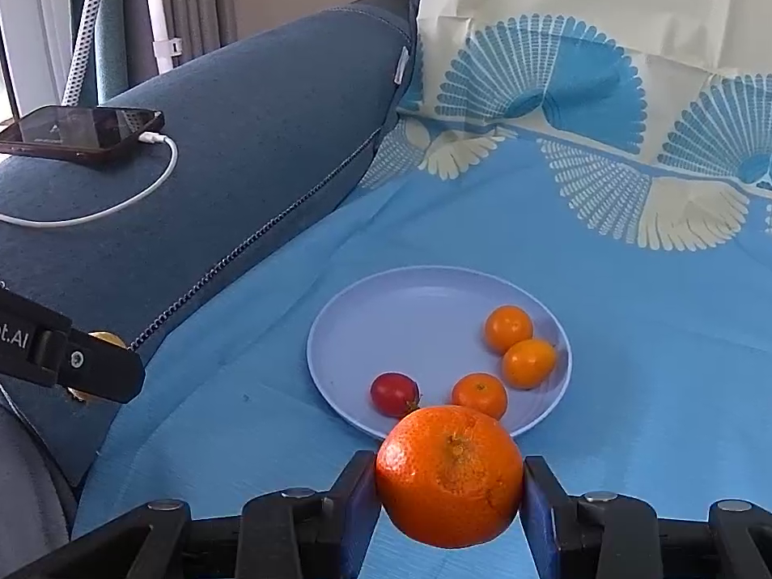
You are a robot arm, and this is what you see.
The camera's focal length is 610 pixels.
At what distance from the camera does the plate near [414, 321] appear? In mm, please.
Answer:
Around 482mm.
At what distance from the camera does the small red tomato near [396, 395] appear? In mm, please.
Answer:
Around 404mm.
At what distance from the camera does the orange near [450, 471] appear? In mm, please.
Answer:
Around 123mm.
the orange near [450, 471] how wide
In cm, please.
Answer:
The orange near [450, 471]: about 3.1cm.
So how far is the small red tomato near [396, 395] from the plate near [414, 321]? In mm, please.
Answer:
93mm or so.
